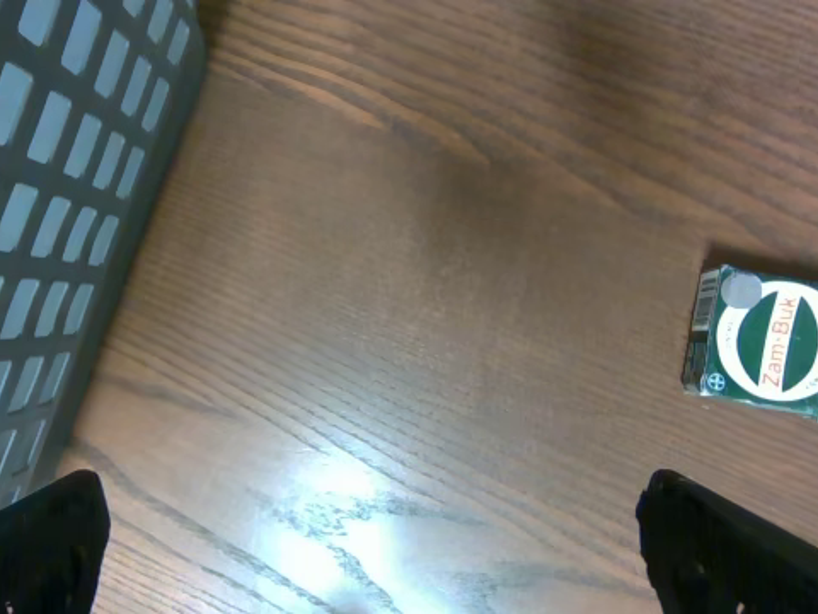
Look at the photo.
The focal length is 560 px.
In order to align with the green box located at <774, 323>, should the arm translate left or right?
right
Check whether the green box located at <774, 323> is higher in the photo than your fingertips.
yes
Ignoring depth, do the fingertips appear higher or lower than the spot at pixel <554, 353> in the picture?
lower
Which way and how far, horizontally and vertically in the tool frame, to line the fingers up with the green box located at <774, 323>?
right 19.2 centimeters, down 4.7 centimeters
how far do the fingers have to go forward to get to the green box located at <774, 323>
approximately 15.8 centimeters
